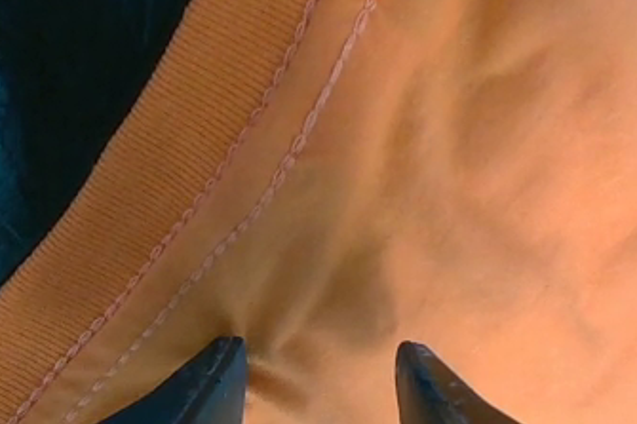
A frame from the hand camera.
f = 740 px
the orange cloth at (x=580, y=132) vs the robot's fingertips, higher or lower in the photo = higher
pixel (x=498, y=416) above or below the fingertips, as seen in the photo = below
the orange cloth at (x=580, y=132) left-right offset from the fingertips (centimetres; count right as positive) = 5.3
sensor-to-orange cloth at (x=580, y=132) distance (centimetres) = 14.7
